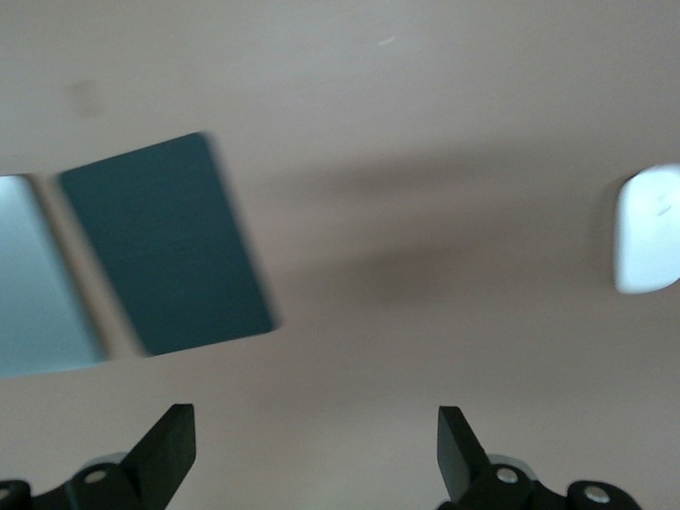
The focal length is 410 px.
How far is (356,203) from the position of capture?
381mm

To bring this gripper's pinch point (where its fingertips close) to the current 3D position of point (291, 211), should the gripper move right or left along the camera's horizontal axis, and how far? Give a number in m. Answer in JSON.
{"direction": "left", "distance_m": 0.038}

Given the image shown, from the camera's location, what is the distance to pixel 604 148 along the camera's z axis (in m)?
0.351

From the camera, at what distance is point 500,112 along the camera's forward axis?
34.6 cm

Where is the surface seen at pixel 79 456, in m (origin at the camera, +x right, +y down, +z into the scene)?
(-0.334, 0.249, 0.515)

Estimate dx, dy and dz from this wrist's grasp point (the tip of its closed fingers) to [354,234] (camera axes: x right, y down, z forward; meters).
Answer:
(0.021, -0.086, 0.228)

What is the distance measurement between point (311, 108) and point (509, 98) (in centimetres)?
16.6

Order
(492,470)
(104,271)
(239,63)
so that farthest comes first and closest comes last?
(104,271) → (239,63) → (492,470)

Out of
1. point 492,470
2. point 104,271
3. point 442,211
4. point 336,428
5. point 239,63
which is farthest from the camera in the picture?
point 336,428

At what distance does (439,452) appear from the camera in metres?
0.144

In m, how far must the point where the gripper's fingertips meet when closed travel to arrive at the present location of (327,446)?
0.360

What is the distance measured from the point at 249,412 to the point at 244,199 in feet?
0.823

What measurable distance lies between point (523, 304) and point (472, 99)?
203 mm

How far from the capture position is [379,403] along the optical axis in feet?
1.508

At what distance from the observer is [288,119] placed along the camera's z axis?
14.11 inches

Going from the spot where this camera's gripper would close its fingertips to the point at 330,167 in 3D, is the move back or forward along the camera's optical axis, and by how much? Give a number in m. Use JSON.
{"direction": "forward", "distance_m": 0.207}

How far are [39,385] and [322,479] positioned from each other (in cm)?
35.4

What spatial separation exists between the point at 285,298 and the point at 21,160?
280 millimetres

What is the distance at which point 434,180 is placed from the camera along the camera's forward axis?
369mm

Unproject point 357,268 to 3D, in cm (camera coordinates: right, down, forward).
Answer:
(1.4, 0.8, 40.4)

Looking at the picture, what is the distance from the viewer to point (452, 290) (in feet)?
1.334

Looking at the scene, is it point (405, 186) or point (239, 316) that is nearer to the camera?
point (405, 186)

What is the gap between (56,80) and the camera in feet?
1.173

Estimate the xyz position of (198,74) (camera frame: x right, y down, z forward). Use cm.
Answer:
(-12.4, -15.8, 35.0)

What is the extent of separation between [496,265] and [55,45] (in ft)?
1.433

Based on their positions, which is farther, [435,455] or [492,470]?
[435,455]
